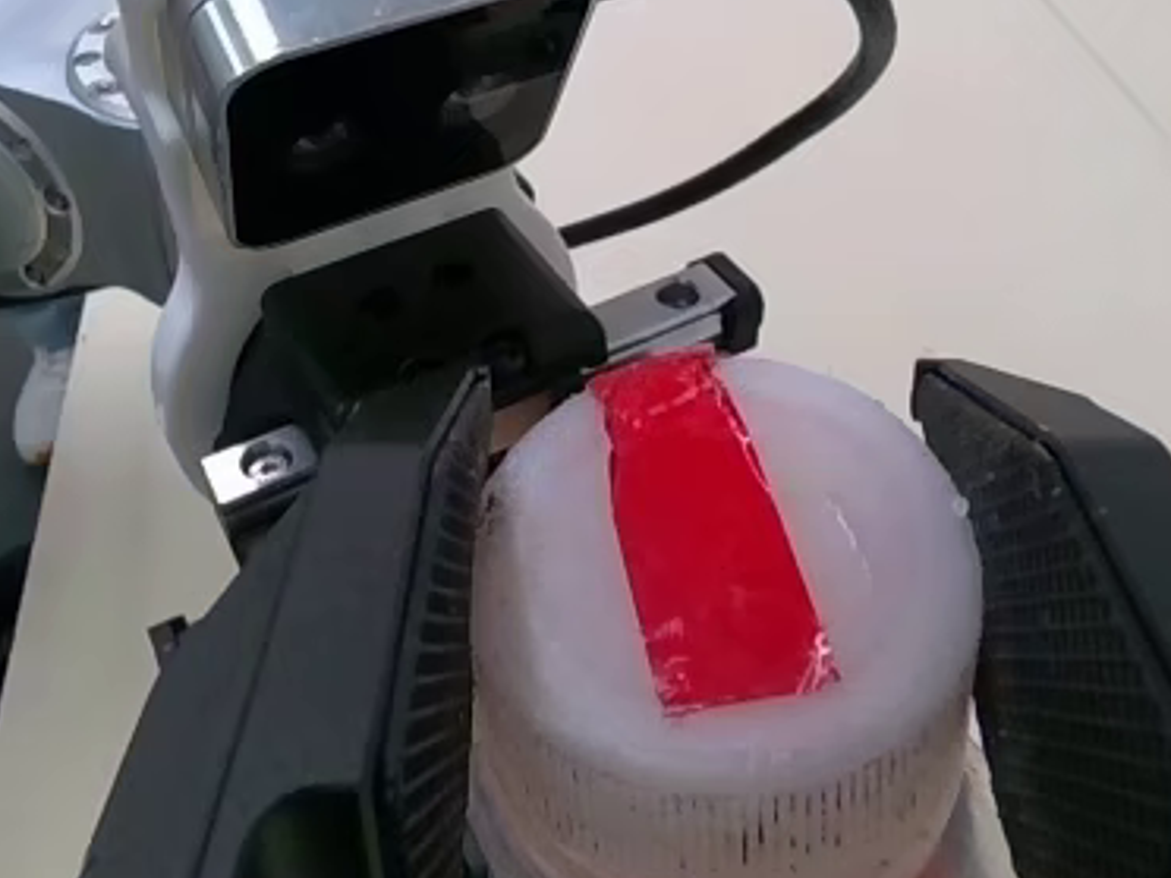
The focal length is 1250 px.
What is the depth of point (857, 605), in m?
0.08
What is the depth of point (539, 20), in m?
0.13
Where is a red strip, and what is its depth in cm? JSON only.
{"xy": [722, 621], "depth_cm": 8.2}
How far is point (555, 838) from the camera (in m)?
0.09
